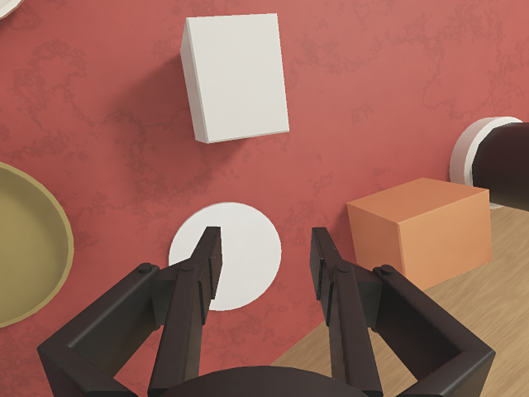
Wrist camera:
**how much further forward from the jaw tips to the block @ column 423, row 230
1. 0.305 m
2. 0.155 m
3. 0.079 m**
3

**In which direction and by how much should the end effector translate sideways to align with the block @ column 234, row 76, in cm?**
1.7 cm left.

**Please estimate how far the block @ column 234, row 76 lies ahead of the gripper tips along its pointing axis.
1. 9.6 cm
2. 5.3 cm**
2

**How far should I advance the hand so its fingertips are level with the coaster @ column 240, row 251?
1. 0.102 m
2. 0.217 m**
1

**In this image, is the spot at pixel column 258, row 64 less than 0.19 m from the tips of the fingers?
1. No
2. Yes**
2

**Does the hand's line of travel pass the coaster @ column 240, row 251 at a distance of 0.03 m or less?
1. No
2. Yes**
1

